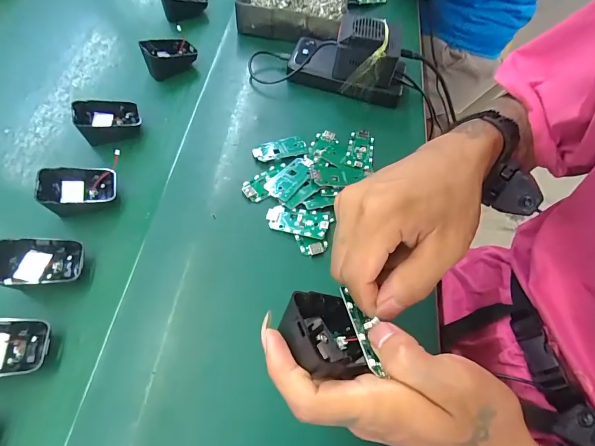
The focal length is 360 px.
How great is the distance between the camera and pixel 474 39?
2.255 ft

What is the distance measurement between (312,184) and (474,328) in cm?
25.3

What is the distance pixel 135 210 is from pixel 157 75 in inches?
8.46

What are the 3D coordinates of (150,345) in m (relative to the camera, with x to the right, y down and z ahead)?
(-0.129, 0.108, 0.314)

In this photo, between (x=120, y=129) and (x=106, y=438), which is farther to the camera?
(x=120, y=129)

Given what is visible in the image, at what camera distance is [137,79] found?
19.28 inches

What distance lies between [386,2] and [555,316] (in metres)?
0.539

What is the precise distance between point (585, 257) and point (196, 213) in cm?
37.1

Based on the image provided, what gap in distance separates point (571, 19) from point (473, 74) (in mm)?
475

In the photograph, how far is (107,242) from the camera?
368 mm

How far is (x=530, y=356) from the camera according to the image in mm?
373

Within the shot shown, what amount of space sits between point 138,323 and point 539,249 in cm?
41.8

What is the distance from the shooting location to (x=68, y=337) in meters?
0.328

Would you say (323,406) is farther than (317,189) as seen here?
No

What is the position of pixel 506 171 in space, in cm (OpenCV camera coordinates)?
(16.8, -4.2, 28.6)

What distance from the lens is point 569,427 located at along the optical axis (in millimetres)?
246

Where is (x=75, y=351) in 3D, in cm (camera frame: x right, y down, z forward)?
(-20.0, 11.6, 32.2)

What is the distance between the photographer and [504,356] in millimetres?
384

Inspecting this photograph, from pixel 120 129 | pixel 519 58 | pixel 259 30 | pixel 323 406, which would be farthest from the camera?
pixel 259 30

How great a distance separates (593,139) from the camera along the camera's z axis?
29.2 cm

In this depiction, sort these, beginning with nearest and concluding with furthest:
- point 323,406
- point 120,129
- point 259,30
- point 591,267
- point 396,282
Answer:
point 323,406, point 396,282, point 591,267, point 120,129, point 259,30

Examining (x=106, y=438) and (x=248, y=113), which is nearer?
(x=106, y=438)

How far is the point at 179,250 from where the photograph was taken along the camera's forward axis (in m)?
0.351
